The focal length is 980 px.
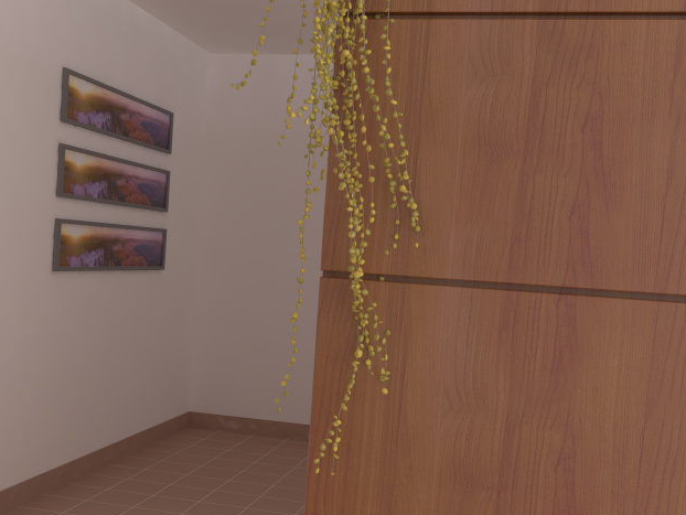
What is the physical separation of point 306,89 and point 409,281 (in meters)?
5.00

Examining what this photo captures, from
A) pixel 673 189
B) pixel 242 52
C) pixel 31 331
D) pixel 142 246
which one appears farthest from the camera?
pixel 242 52

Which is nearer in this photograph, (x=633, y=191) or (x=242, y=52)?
(x=633, y=191)

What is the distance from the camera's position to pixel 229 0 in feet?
16.7

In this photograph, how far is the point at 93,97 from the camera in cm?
481

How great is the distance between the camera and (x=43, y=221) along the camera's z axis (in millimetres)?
4394

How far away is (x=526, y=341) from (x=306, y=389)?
16.3 feet

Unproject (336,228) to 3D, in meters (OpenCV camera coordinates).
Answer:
(-0.01, -0.04, 1.53)

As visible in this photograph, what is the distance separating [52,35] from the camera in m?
4.39

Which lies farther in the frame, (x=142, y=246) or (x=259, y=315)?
(x=259, y=315)

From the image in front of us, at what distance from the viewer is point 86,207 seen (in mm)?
4823

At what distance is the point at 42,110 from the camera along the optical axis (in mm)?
4330

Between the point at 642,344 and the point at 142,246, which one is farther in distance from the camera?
the point at 142,246

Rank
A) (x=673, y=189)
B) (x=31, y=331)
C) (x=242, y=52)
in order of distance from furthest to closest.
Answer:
(x=242, y=52) → (x=31, y=331) → (x=673, y=189)

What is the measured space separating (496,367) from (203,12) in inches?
169

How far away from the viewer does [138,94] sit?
17.6 feet

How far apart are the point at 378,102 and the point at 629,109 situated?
14.3 inches

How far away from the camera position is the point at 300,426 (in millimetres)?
6368

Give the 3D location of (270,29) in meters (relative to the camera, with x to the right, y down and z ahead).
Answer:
(-0.42, -1.32, 5.71)

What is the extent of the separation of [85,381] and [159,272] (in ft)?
3.57

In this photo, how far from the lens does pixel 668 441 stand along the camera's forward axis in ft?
4.71

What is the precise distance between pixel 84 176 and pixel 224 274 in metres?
1.86

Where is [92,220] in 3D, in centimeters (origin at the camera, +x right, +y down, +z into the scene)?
(-127, -19, 489)
